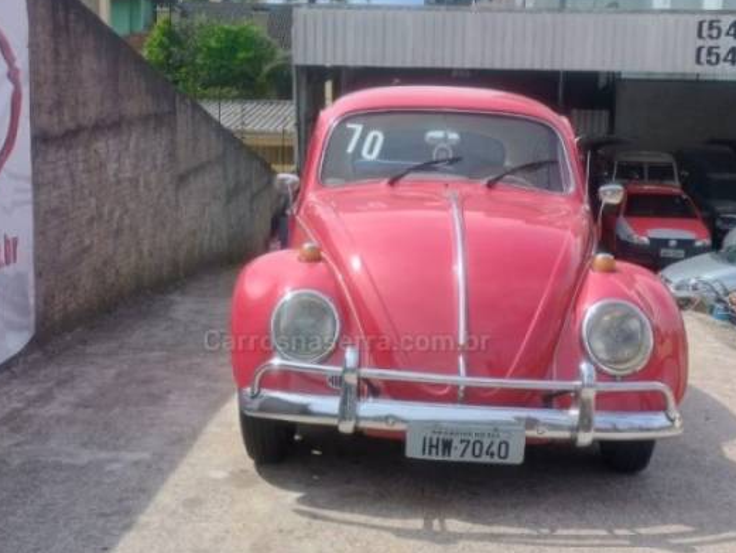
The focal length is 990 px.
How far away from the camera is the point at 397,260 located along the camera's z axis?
4730 mm

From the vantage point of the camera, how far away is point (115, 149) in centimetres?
900

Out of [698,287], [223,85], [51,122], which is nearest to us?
[51,122]

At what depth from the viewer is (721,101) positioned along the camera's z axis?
91.5 feet

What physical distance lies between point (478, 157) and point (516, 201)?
56 cm

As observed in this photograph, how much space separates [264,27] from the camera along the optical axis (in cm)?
3778

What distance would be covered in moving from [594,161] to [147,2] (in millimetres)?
18555

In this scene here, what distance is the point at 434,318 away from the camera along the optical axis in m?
4.51

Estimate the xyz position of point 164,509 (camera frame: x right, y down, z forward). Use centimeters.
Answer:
(-88, 101, 430)

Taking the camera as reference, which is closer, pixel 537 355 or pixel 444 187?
pixel 537 355

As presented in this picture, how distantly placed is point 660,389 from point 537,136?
2224mm

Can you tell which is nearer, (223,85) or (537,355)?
(537,355)

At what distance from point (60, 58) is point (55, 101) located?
35cm

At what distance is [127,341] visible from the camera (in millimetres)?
7617

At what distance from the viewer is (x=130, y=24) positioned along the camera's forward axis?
3118cm

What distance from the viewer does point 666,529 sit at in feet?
14.2

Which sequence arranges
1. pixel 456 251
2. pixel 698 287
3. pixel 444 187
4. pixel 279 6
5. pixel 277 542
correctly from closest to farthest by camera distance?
pixel 277 542 < pixel 456 251 < pixel 444 187 < pixel 698 287 < pixel 279 6

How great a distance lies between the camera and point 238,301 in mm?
4730

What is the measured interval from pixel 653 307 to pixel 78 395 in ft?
11.0

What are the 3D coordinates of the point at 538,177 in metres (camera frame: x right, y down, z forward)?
(1.02, -0.59, 5.94)

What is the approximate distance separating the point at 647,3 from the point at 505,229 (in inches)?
1214

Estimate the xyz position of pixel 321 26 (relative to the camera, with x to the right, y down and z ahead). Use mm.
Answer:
(-824, -4418, 17422)

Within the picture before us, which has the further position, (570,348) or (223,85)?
(223,85)
